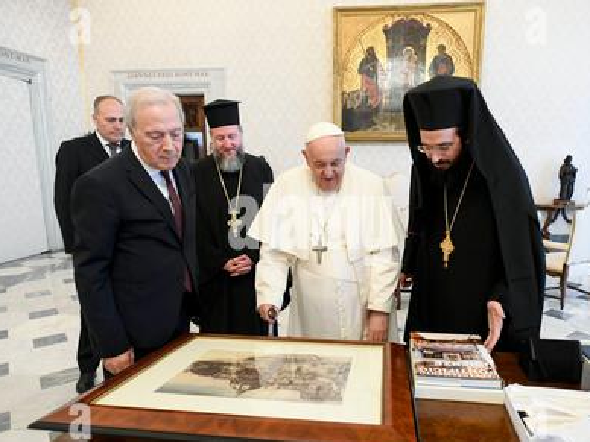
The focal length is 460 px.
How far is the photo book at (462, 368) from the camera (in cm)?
114.6
